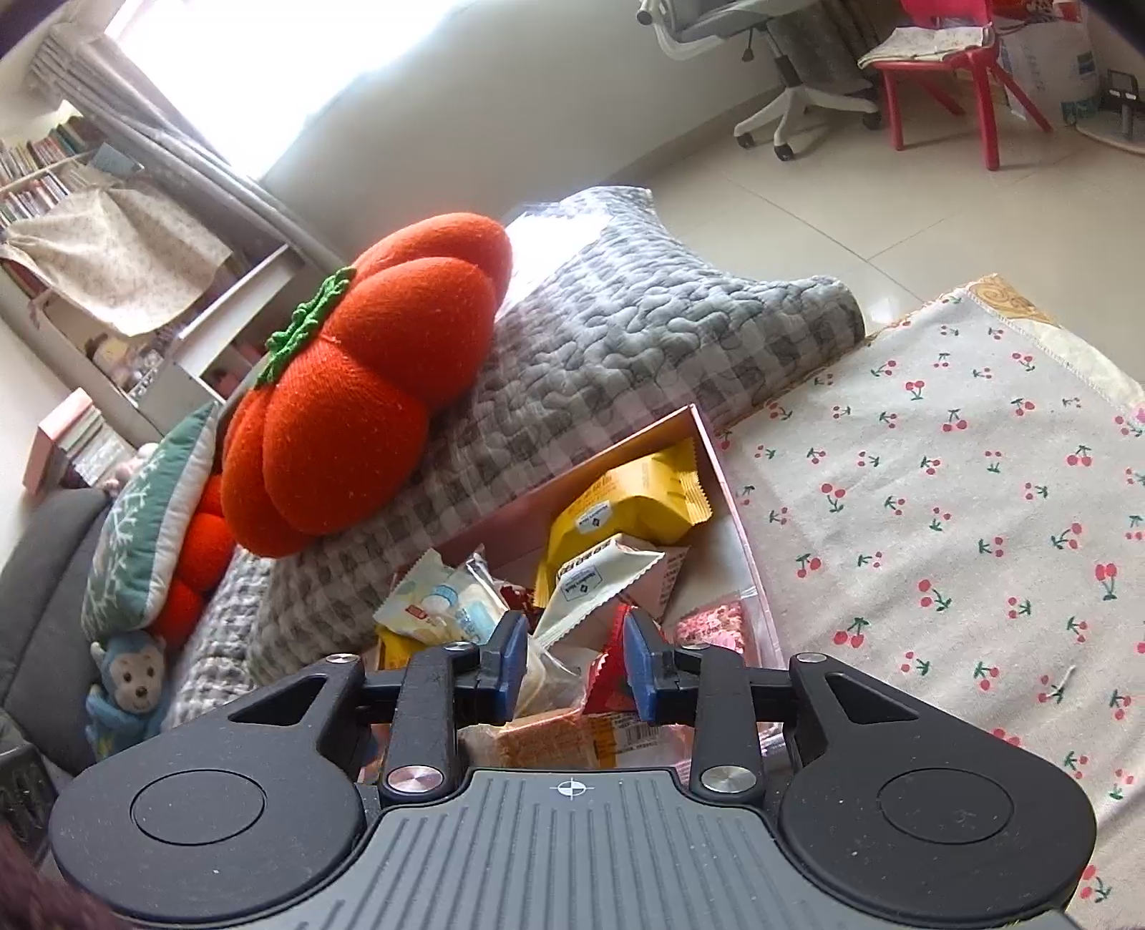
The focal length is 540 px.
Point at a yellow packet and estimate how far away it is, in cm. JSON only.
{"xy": [653, 498], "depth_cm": 27.0}
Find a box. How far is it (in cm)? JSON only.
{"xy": [717, 569], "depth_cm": 27.6}
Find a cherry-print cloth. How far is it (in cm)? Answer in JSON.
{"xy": [944, 498], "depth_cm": 21.6}
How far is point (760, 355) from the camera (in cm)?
32.1
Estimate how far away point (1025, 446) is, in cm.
19.7
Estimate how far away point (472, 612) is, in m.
0.26
